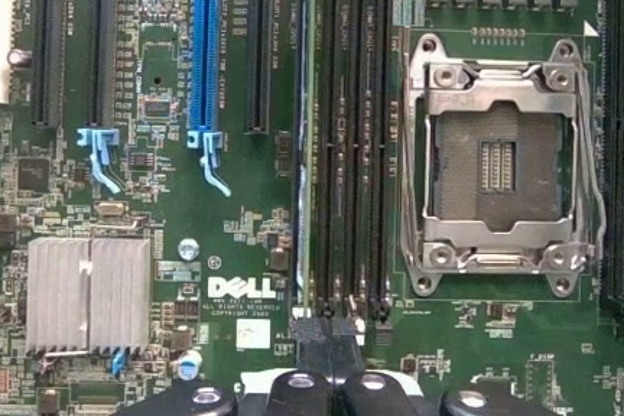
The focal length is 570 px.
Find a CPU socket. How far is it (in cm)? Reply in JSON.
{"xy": [500, 165], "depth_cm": 22.9}
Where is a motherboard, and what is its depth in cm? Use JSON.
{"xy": [197, 249], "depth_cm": 22.6}
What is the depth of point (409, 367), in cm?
22.8
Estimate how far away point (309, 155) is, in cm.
22.1
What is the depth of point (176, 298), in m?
0.226
